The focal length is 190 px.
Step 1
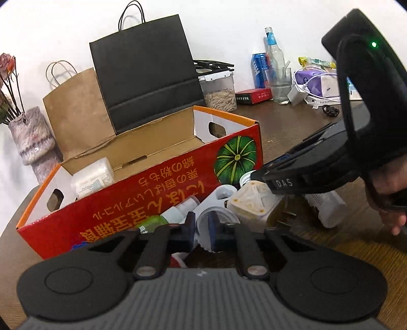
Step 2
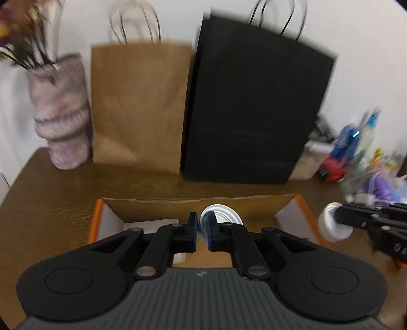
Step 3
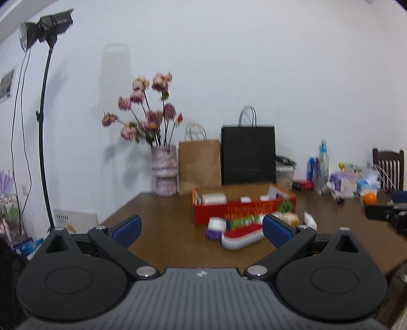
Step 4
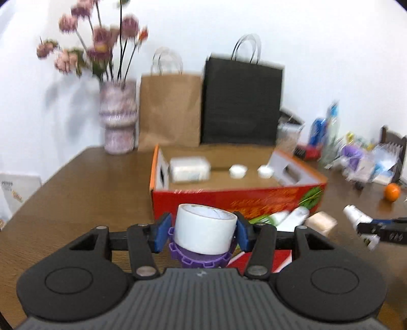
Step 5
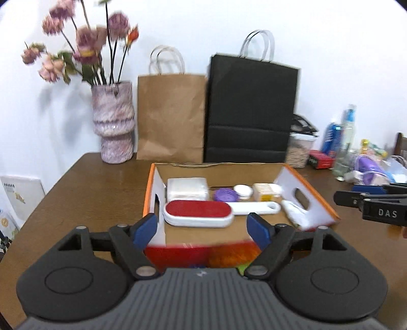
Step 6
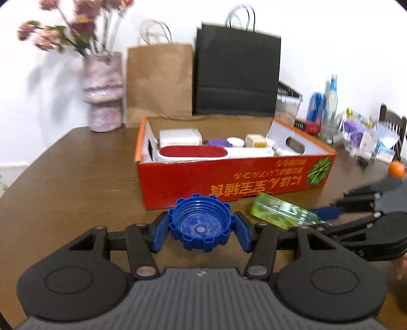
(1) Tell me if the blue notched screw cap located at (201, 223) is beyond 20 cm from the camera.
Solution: No
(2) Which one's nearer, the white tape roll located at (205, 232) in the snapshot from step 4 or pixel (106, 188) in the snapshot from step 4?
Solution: Looks like the white tape roll located at (205, 232) in the snapshot from step 4.
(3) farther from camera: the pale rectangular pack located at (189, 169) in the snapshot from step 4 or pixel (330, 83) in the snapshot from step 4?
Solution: The more distant is pixel (330, 83) in the snapshot from step 4.
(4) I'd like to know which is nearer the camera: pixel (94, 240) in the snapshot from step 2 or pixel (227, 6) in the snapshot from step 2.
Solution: Closer: pixel (94, 240) in the snapshot from step 2
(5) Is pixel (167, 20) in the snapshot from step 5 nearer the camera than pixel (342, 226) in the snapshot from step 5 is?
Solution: No
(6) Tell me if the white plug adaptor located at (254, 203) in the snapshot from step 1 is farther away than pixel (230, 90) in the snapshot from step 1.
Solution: No
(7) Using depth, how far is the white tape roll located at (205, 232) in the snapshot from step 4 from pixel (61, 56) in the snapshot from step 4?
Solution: Roughly 57.4 cm.
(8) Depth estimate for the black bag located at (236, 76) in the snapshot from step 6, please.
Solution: The depth is 50.4 cm.
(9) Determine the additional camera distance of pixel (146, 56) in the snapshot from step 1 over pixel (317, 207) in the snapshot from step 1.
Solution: Pixel (146, 56) in the snapshot from step 1 is farther by 26.1 cm.
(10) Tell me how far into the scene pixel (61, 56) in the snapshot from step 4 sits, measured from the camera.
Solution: 34.0 cm or so.
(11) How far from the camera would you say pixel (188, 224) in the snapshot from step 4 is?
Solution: 11.4 cm, roughly.
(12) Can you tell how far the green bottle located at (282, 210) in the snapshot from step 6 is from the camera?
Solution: About 21.2 cm from the camera.
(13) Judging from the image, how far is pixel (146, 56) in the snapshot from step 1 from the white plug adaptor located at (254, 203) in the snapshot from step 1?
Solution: Around 45.1 cm.
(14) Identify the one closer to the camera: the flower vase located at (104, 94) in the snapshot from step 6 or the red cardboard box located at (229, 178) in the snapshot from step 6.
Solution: Looks like the red cardboard box.
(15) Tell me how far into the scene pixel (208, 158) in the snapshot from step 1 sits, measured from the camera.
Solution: Approximately 20.0 cm.
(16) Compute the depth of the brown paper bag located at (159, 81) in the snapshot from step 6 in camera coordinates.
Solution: 51.8 cm from the camera.
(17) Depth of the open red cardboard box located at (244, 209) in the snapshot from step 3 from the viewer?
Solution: 55.1 cm.
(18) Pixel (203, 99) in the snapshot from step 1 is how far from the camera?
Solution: Around 50.4 cm.
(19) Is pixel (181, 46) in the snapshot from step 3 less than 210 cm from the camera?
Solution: Yes
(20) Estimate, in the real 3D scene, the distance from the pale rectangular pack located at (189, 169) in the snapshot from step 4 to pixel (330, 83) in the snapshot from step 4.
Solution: It comes to 77.3 cm.
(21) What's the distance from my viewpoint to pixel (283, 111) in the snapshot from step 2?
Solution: The depth is 32.6 cm.
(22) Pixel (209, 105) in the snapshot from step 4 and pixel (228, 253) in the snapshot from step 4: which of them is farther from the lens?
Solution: That's pixel (209, 105) in the snapshot from step 4.
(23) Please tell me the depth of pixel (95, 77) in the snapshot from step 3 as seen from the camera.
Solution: Estimated at 95.5 cm.
